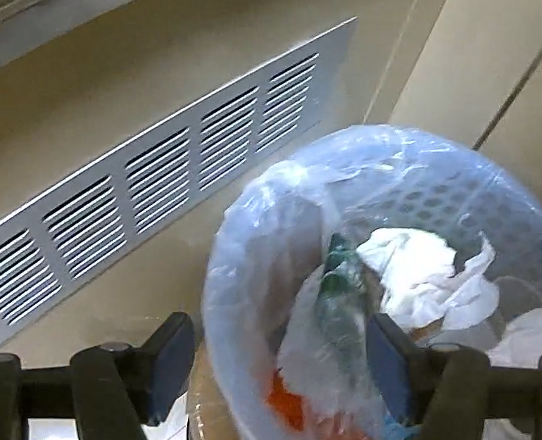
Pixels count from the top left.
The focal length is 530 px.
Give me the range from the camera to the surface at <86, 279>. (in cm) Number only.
23.4

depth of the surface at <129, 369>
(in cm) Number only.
9.9

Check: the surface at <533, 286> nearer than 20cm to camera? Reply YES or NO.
NO

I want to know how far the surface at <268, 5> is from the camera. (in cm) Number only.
17.6

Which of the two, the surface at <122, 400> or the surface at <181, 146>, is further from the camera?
surface at <181, 146>

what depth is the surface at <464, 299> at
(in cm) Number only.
29.9

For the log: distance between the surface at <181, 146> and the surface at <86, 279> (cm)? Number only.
8.0

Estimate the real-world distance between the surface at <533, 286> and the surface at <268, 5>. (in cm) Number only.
26.6

